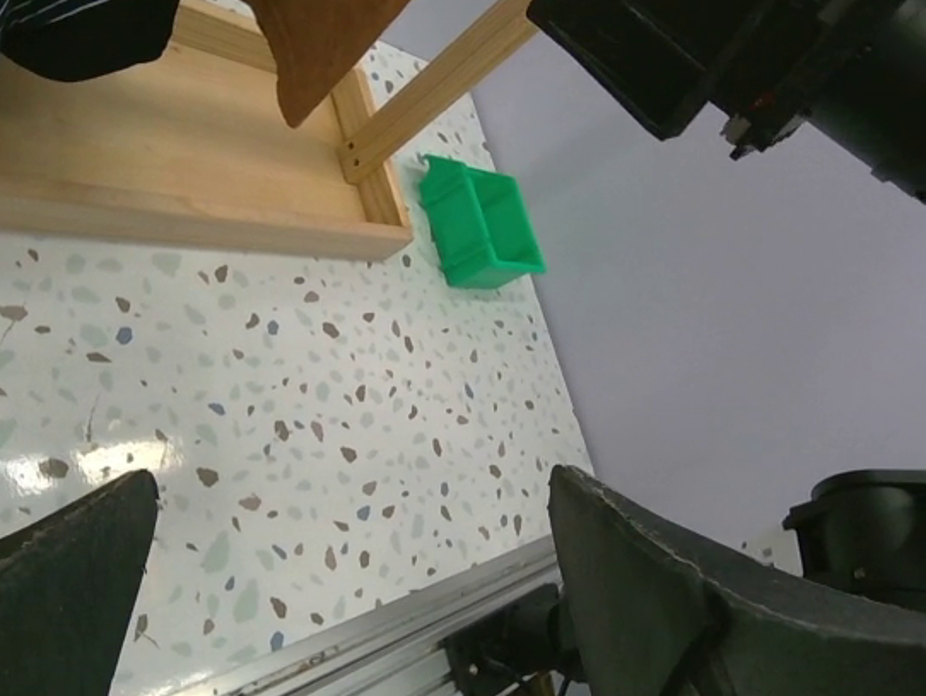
Question: Lateral offset, tool tip to the orange-brown cloth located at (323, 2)?
Answer: Roughly 1.1 in to the left.

Question: What advance is still needed to bring the fingertips level with the orange-brown cloth?
Answer: It's 13.1 in.

